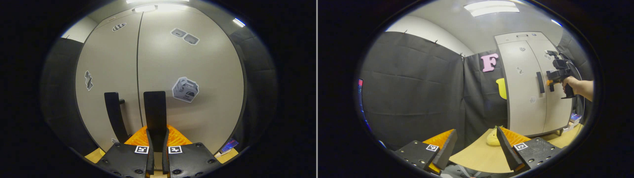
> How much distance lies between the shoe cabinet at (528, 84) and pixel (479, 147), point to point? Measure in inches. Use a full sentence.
Measured point to point, the shoe cabinet at (528, 84) and pixel (479, 147) are 28.9 inches apart.
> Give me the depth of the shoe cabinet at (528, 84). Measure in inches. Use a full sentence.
The estimated depth of the shoe cabinet at (528, 84) from the camera is 17.8 inches.
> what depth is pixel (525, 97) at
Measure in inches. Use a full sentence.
The camera depth at pixel (525, 97) is 18.0 inches.
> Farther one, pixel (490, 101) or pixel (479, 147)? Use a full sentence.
Comparing pixel (490, 101) with pixel (479, 147), the object at greater depth is pixel (490, 101).
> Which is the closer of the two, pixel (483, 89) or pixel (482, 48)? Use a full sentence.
Between pixel (483, 89) and pixel (482, 48), the one closer to the camera is pixel (483, 89).
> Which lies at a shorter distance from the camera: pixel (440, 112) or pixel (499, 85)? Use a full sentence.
Comparing pixel (440, 112) with pixel (499, 85), the nearer to the camera is pixel (440, 112).
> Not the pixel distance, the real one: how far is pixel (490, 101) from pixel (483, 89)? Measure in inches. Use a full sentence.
The straight-line distance between pixel (490, 101) and pixel (483, 89) is 10.0 inches.
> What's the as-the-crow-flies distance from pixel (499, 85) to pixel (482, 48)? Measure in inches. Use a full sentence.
The 3D distance between pixel (499, 85) and pixel (482, 48) comes to 90.9 inches.
